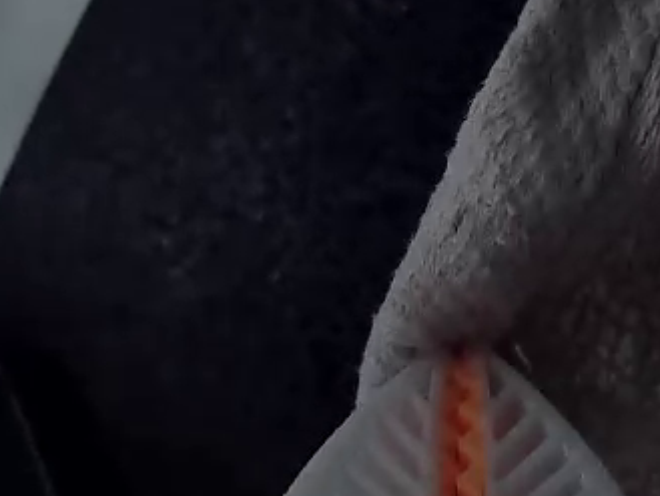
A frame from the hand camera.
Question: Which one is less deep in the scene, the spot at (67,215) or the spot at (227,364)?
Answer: Between the spot at (67,215) and the spot at (227,364), the one more in the foreground is the spot at (227,364).

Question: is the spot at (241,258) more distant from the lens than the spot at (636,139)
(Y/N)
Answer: Y

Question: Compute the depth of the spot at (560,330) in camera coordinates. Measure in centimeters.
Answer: The depth at the spot at (560,330) is 15.1 cm.

